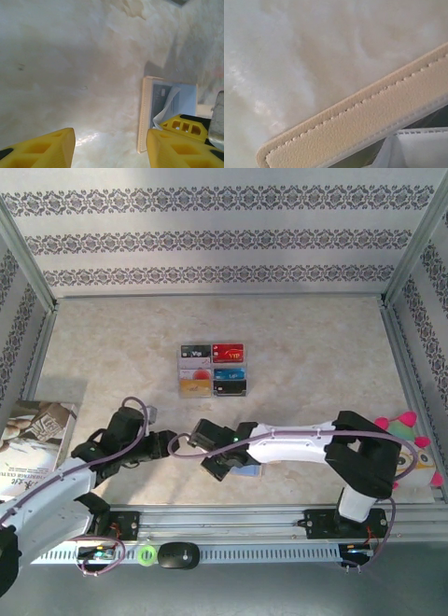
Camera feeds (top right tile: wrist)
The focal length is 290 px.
What's the length of the vector from the spot at (403,2) to the card holder located at (420,98)?
3.2cm.
Camera distance of the spot at (327,110)?
9.8cm.
I want to know how far the spot at (439,100) is from the spot at (327,110).
3.7cm.
Please tell me the depth of the spot at (430,94) as seen from the camera.
9.2cm.
Please tell me the depth of the card holder located at (420,98) as seen from the camera.
9.2cm.
How far from the spot at (380,101) is the spot at (406,104)?
0.9cm.
I'd like the distance from the camera to the spot at (439,100).
9.1cm.
Camera distance of the spot at (387,137)?
9.4cm.
